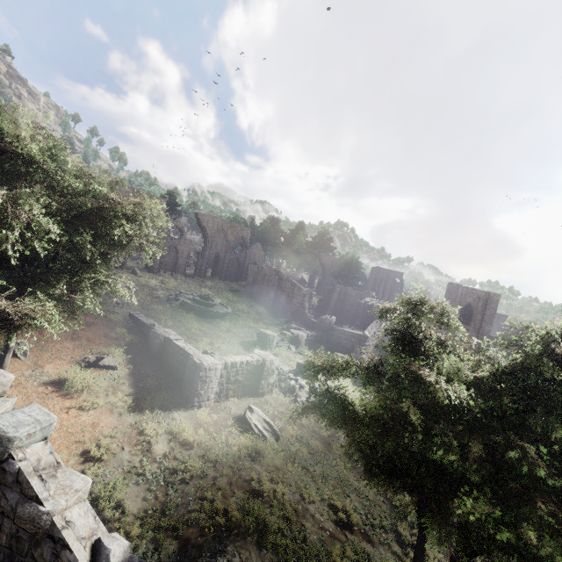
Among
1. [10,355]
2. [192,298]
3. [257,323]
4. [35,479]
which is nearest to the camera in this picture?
[35,479]

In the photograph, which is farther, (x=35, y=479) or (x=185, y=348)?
(x=185, y=348)

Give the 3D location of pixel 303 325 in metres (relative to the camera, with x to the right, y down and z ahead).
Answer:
(2.78, 5.50, 34.84)

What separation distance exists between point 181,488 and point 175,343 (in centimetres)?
822

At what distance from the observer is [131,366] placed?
15.7 metres

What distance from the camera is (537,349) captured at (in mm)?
6812

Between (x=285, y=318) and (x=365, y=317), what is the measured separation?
471 inches

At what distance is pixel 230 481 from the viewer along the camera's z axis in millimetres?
11172

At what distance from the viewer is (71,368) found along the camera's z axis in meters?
12.8

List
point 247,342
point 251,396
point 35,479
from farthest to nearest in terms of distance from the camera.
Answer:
point 247,342, point 251,396, point 35,479

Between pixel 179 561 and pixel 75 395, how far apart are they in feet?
26.3

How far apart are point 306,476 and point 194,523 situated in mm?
5653

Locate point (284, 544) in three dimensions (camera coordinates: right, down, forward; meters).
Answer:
(0.13, 8.72, 9.28)

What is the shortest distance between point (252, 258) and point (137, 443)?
132 ft

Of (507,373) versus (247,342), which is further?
(247,342)

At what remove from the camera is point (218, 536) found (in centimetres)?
888

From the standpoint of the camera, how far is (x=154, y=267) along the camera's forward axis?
3678 cm

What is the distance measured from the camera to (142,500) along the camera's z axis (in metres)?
9.29

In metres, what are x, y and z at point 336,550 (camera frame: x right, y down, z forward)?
(1.93, 9.34, 9.75)

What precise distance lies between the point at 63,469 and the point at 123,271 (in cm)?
3065

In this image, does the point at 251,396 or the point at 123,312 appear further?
the point at 123,312

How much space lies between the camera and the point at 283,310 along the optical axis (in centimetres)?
3781

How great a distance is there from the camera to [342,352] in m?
31.5
